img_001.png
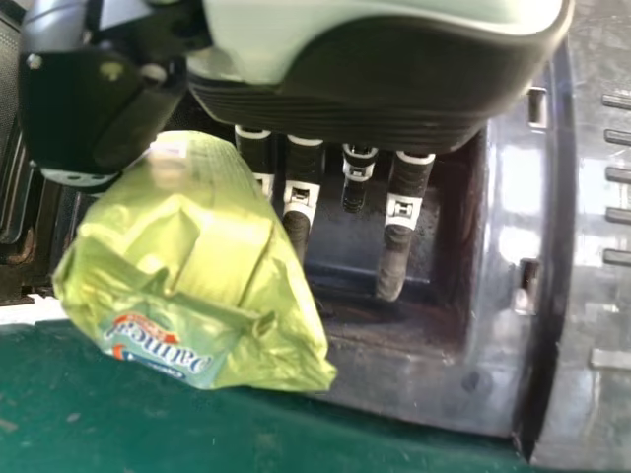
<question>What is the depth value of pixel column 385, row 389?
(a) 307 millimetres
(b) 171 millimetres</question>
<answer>b</answer>
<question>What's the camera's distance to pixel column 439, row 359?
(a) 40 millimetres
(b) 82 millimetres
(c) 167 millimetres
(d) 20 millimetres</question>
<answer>c</answer>
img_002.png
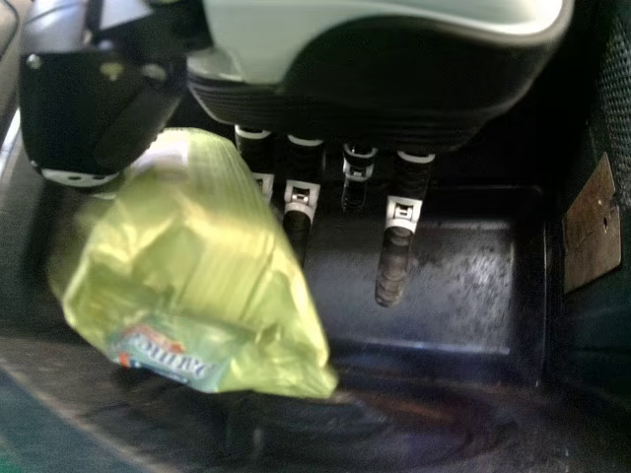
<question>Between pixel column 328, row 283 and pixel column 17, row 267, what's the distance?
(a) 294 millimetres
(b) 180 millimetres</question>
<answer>a</answer>
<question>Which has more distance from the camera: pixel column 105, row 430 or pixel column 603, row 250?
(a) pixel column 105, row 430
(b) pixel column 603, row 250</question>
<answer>b</answer>
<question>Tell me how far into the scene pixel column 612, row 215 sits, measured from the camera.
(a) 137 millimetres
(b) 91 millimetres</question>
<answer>a</answer>
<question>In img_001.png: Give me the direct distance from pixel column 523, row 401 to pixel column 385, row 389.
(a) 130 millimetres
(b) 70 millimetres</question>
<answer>b</answer>
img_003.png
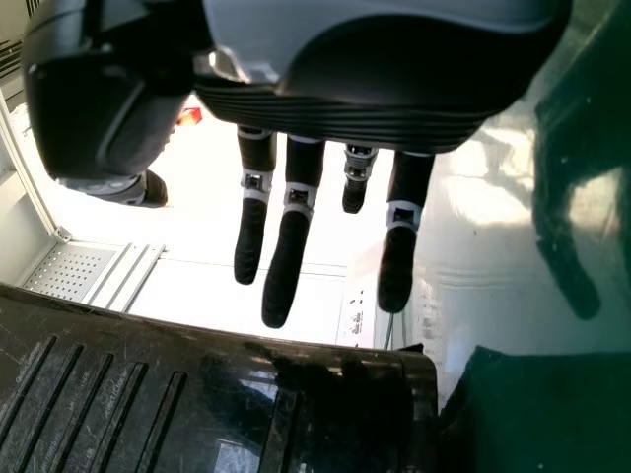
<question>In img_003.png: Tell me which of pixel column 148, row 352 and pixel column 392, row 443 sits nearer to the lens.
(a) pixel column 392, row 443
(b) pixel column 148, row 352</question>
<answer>a</answer>
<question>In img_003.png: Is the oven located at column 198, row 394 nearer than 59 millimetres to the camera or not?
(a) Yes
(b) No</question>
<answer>b</answer>
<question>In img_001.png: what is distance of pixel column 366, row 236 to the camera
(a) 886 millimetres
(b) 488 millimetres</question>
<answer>b</answer>
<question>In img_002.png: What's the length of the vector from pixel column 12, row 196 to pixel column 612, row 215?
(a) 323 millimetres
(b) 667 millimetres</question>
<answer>a</answer>
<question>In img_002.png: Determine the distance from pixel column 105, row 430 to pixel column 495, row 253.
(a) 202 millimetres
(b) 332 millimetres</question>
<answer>b</answer>
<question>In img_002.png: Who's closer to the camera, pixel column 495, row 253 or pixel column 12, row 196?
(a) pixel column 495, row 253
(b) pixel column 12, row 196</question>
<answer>b</answer>
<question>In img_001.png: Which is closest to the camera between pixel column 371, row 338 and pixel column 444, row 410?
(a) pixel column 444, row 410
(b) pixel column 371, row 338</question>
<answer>a</answer>
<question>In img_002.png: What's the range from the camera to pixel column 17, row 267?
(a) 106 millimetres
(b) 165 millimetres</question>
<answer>b</answer>
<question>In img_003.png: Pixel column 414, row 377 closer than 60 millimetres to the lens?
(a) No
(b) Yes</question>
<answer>a</answer>
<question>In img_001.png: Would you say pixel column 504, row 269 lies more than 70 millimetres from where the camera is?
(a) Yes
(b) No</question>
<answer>a</answer>
